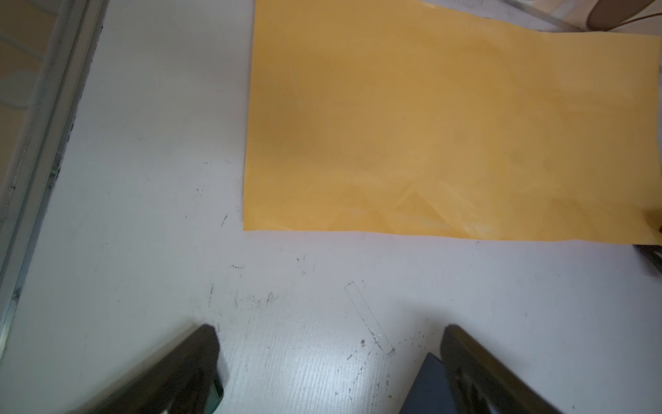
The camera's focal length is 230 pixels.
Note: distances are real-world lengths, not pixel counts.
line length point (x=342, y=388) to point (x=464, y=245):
21 centimetres
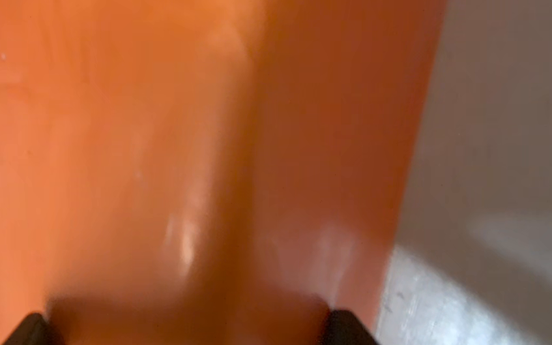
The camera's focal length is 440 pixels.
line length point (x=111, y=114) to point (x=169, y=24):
2 centimetres
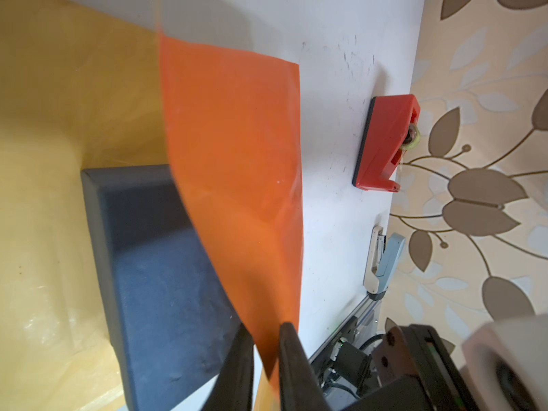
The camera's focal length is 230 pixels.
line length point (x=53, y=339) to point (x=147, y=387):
8 centimetres
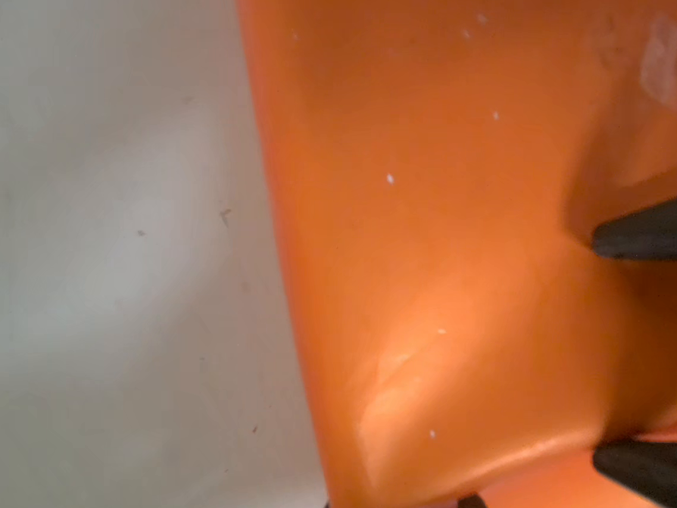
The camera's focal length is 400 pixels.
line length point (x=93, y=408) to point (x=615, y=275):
16 centimetres
